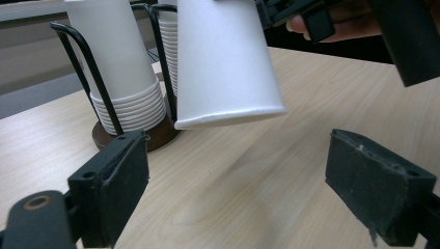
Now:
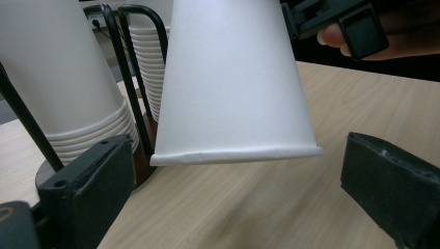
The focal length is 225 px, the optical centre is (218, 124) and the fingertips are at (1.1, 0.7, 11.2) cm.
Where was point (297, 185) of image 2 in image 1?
[288, 139]
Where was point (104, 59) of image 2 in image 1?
[143, 46]
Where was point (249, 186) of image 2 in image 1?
[252, 140]
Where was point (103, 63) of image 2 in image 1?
[142, 49]
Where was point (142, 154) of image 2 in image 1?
[170, 119]
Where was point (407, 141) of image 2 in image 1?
[374, 110]
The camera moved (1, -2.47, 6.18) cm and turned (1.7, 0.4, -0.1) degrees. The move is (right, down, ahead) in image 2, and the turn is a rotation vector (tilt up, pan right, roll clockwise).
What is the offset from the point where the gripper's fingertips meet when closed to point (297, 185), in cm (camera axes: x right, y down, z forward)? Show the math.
Same point in image 1: (288, 139)
Lens distortion: small
Corrected for the turn = (288, 139) rotated by (-1.7, -0.4, 0.1) degrees = (286, 146)
Disparity in y = 146 − 185 = -39 px
Pixels from centre = 146 − 124 = 22 px
Depth = (focal length × move down − pixels from centre × move ahead) ÷ disparity = (225 × (-2.47) − 22 × 6.18) ÷ (-39) = (-555.75 − 135.96) ÷ (-39) = -691.71 ÷ (-39) = 17.7 cm
Right of the camera = (x − centre x) × depth ÷ focal length = (297 − 218) × 17.7 ÷ 225 = 6.2 cm
Down from the camera = (y − centre y) × depth ÷ focal length = (185 − 124) × 17.7 ÷ 225 = 4.8 cm
From the fingertips = (right, down, depth) − fingertips = (6.2, 4.8, 17.7) − (1.1, 0.7, 11.2) = (5.1, 4.1, 6.5) cm
Between the fingers? no
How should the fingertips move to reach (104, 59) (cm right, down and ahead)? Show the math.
Same point in image 1: (143, 46)
Lens distortion: small
Corrected for the turn = (143, 46) rotated by (-1.7, -0.4, 0.1) degrees = (142, 53)
Disparity in x = 142 − 104 = 38 px
Pixels from centre = 142 − 218 = -76 px
Depth = (focal length × move right − pixels from centre × move ahead) ÷ disparity = (225 × 1 − (-76) × 6.18) ÷ 38 = (225 − (-469.68)) ÷ 38 = 694.68 ÷ 38 = 18.3 cm
Right of the camera = (x − centre x) × depth ÷ focal length = (104 − 218) × 18.3 ÷ 225 = -9.3 cm
Down from the camera = (y − centre y) × depth ÷ focal length = (59 − 124) × 18.3 ÷ 225 = -5.3 cm
From the fingertips = (right, down, depth) − fingertips = (-9.3, -5.3, 18.3) − (1.1, 0.7, 11.2) = (-10.4, -6.0, 7.1) cm
Between the fingers? no
